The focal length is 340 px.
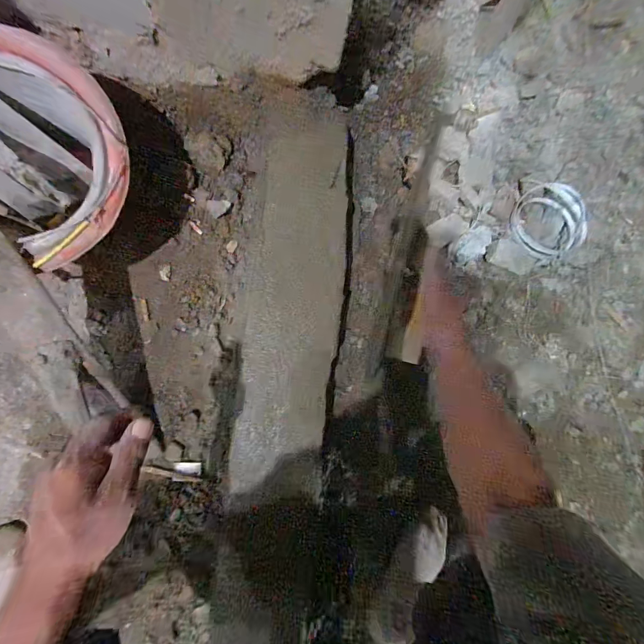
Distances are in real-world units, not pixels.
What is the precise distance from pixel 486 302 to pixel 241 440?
0.523 metres

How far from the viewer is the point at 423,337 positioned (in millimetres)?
649

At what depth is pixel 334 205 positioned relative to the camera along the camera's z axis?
1.800 feet

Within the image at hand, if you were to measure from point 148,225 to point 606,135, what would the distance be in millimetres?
982

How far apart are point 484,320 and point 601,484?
0.422 m

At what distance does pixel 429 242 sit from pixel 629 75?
60.3cm

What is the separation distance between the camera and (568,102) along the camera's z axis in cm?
72.1

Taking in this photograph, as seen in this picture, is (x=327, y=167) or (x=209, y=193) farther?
(x=209, y=193)

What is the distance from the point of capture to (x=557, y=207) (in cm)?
66.7

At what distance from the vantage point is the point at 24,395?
0.570 metres

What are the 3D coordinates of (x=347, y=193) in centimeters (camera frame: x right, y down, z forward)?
(4.2, -21.1, 55.2)

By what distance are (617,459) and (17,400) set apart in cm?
114.7

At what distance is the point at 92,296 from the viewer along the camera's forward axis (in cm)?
61.4

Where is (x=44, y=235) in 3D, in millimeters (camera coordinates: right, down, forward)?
(-353, -110, 427)

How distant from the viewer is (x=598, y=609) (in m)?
0.396

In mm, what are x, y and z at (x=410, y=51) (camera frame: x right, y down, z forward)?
(180, -550, 682)

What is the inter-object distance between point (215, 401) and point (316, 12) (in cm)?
59.5

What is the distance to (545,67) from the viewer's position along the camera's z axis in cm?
72.9

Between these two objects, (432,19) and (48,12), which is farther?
(432,19)

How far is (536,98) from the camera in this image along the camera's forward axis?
0.716 meters
